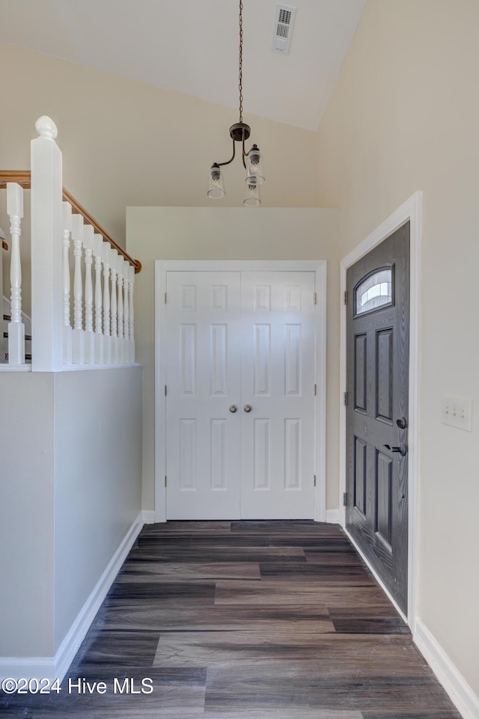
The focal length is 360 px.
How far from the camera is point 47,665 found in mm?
1403

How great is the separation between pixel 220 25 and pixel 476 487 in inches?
127

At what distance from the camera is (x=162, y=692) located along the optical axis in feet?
4.57

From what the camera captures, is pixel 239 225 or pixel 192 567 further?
pixel 239 225

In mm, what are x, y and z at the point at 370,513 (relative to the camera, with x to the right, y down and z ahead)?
(799, 938, 2172)

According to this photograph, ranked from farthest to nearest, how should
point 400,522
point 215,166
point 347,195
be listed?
1. point 347,195
2. point 215,166
3. point 400,522

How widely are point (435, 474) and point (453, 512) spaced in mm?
162

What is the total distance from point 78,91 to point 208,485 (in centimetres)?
369

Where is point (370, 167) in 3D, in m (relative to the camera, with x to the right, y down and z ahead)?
(0.77, -1.13, 2.11)

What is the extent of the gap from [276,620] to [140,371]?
1.82 m

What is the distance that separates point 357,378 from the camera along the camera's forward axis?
2.43m

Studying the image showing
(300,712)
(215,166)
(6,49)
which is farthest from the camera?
(6,49)

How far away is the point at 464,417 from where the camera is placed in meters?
1.32

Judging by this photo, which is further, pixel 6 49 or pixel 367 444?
pixel 6 49

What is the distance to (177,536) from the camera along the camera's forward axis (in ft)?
8.41

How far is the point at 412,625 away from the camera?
1.65m

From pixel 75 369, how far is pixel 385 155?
191 cm

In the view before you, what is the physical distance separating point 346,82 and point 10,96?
297 cm

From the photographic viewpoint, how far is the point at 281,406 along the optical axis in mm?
2797

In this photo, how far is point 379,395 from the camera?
206 cm

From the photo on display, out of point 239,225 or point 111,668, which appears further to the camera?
point 239,225

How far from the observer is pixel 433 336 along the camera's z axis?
150 cm

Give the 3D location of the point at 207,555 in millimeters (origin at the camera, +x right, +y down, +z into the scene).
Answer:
(-207, 1276, 2324)
